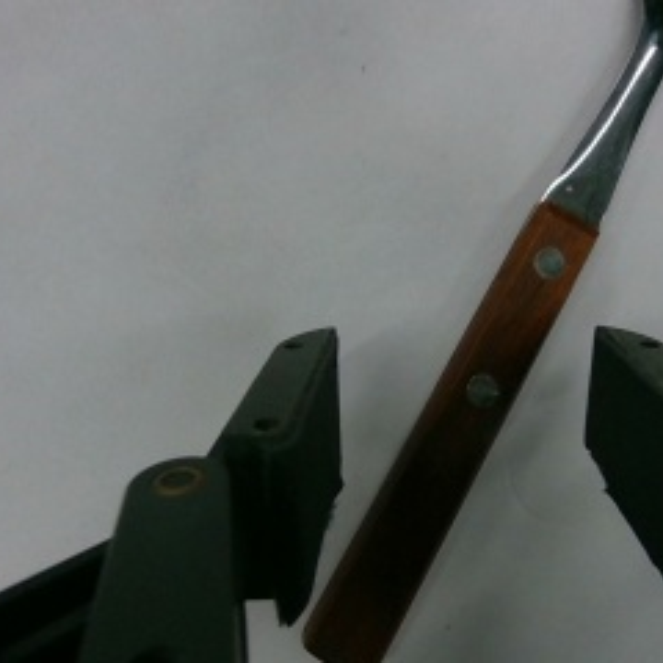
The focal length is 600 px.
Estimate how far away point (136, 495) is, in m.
0.062
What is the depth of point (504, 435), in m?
0.122
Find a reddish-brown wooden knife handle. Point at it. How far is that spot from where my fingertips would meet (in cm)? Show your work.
Where the fingertips would meet: at (468, 372), depth ≈ 11.4 cm
Reddish-brown wooden knife handle: at (374, 584), depth ≈ 10.2 cm
Forward = object depth - fingertip depth = 10.2 - 11.4 = -1.2 cm
Right of the fingertips ≈ -1.7 cm
Down from the fingertips ≈ 3.5 cm
Distance = √(forward² + right² + down²) = √((-1.2)² + (-1.7)² + 3.5²) = 4.1 cm
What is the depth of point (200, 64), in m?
0.117
